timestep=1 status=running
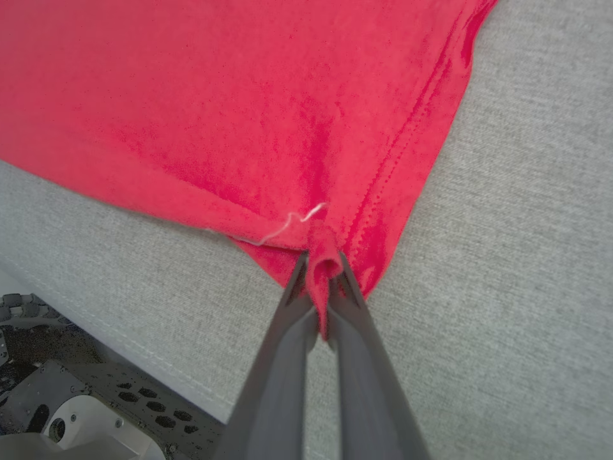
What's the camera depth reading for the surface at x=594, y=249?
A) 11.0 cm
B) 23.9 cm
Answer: A) 11.0 cm
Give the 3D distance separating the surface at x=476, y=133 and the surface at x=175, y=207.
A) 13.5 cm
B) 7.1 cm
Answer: A) 13.5 cm
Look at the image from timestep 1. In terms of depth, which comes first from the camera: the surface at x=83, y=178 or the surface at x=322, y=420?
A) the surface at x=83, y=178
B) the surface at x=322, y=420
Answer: B) the surface at x=322, y=420
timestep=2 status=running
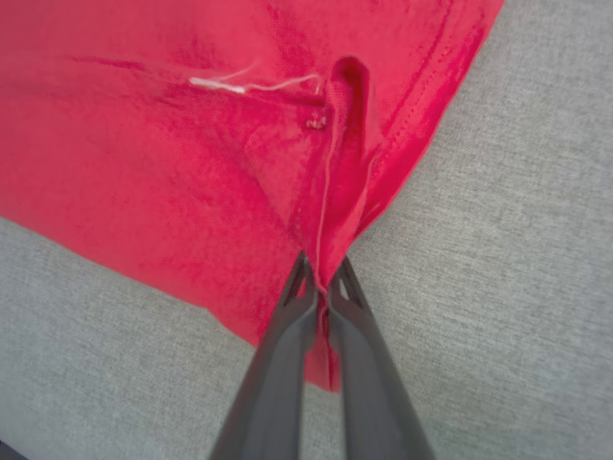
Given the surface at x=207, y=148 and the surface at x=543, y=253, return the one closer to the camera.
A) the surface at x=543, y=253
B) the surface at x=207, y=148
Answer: A) the surface at x=543, y=253
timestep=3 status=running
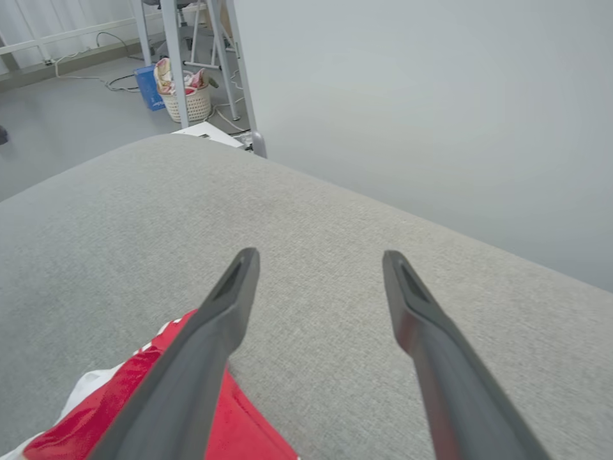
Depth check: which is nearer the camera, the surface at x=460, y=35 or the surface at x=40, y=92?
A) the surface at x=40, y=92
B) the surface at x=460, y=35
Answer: B) the surface at x=460, y=35
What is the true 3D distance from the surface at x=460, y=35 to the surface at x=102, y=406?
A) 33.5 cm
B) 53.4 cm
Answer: B) 53.4 cm
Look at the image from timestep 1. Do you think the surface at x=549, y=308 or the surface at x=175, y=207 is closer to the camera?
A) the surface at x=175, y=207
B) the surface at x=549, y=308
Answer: B) the surface at x=549, y=308
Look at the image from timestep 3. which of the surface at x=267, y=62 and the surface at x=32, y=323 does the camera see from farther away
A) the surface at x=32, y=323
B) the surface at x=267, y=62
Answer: B) the surface at x=267, y=62
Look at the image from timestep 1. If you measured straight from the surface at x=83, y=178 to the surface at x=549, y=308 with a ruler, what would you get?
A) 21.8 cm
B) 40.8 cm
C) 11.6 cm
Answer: A) 21.8 cm
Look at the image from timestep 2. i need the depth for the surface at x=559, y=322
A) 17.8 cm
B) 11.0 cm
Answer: B) 11.0 cm
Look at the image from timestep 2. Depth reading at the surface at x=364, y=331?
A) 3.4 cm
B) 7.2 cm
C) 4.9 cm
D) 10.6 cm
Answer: B) 7.2 cm
